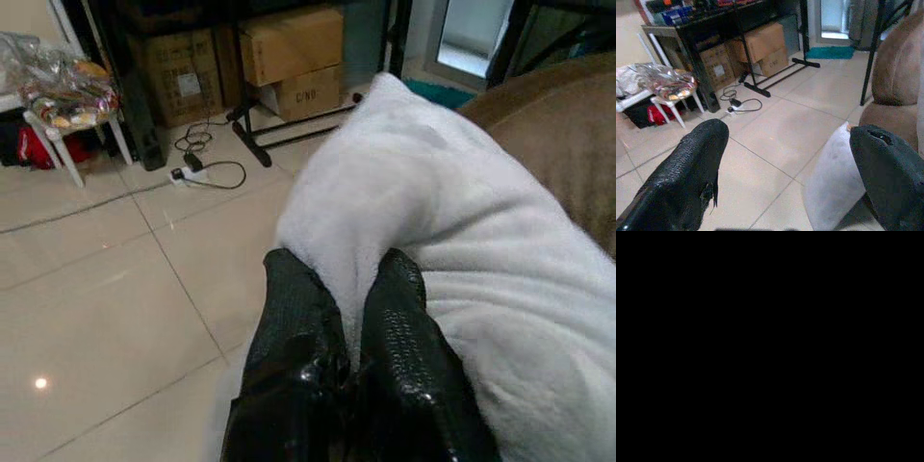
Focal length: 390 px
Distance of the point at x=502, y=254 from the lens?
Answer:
Approx. 10.1 cm
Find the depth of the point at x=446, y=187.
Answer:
Approx. 10.7 cm
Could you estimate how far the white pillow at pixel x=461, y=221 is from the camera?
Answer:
Approx. 10.6 cm
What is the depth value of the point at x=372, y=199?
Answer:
Approx. 8.5 cm
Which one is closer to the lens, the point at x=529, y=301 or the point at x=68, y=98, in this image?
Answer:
The point at x=529, y=301
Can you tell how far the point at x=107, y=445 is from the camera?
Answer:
Approx. 83.1 cm
